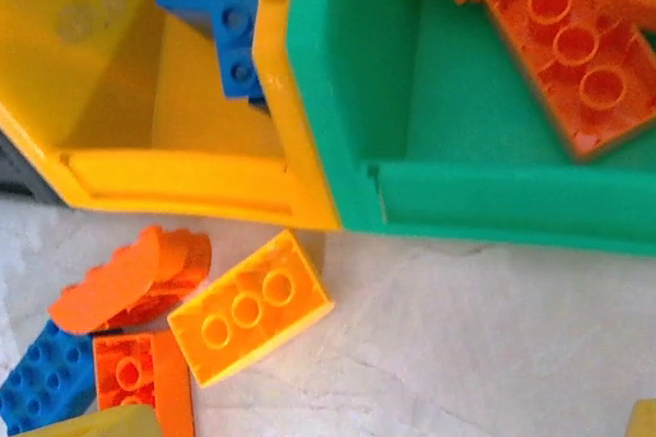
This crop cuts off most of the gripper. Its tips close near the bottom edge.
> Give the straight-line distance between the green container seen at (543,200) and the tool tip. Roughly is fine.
approx 7 cm
